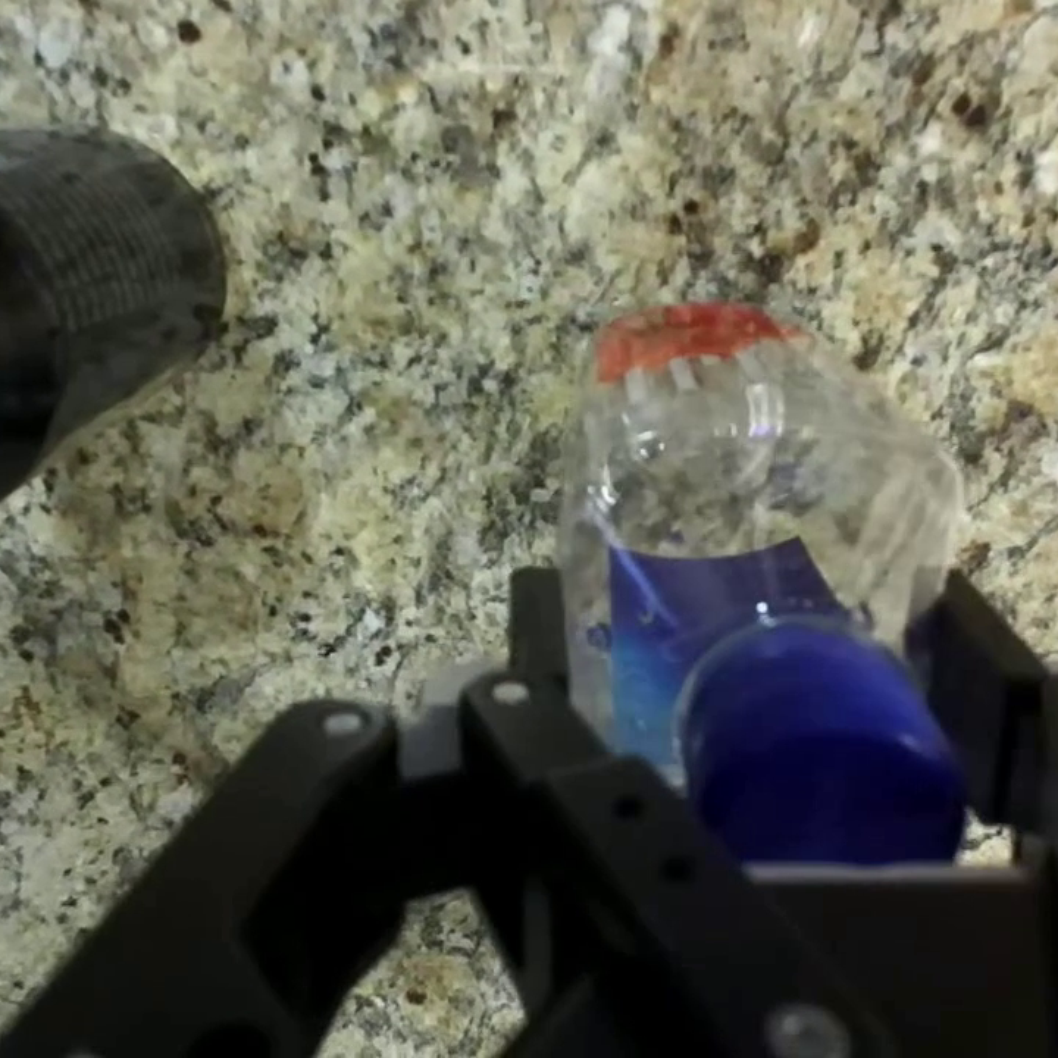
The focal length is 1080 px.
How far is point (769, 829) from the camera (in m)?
0.12
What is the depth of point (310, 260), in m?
0.27
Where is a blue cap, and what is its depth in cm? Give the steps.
Position in the image: (825, 781)
Edges: (684, 743), (948, 743)
Size in the image = 948 - 684 = 264 px
Physical size: about 3.0 cm
Depth = focal length * physical size / size in the image = 1080 * 3.0 / 264 = 12.3 cm
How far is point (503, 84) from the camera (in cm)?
25.7
